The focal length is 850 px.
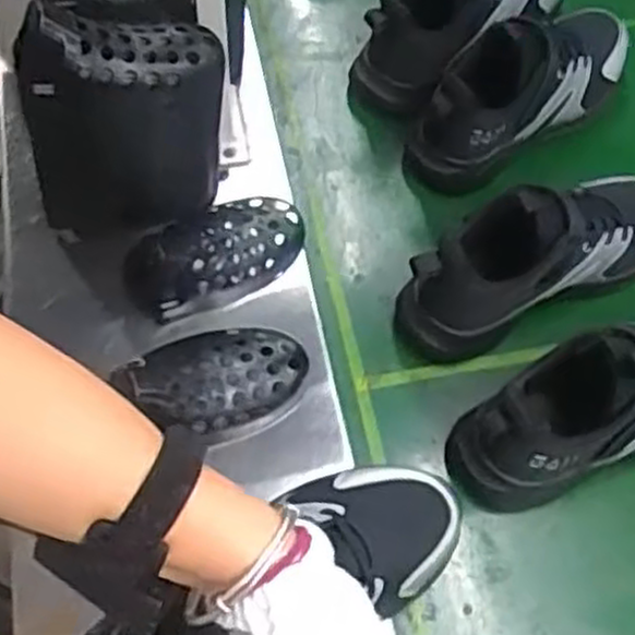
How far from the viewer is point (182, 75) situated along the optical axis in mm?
568

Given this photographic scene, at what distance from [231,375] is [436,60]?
33.5 centimetres

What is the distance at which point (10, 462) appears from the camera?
35.6 cm

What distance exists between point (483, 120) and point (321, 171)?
0.152 metres

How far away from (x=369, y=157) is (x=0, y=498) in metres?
0.505

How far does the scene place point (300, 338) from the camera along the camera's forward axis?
0.643 m

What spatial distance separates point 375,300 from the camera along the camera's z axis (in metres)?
0.709

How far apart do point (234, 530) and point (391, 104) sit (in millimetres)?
496

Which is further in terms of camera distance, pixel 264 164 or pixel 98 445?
pixel 264 164

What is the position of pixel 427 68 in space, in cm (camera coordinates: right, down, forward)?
(9.6, -21.9, 73.8)

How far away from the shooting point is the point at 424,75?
0.743m

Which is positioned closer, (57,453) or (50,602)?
(57,453)

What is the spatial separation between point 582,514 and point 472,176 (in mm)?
288

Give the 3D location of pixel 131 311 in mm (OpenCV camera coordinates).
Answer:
(-141, -5, 650)

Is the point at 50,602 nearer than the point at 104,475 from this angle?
No

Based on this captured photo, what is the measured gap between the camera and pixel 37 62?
0.548 m

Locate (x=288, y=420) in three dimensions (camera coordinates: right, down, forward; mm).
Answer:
(-21, 75, 635)

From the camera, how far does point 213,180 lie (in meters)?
0.709

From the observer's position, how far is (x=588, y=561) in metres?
0.607

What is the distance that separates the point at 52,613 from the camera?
776mm

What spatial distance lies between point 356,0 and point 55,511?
0.656 meters

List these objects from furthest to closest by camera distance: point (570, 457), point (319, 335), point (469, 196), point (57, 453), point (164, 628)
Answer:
point (469, 196)
point (319, 335)
point (570, 457)
point (164, 628)
point (57, 453)

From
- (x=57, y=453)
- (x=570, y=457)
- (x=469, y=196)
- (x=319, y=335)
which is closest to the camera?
(x=57, y=453)
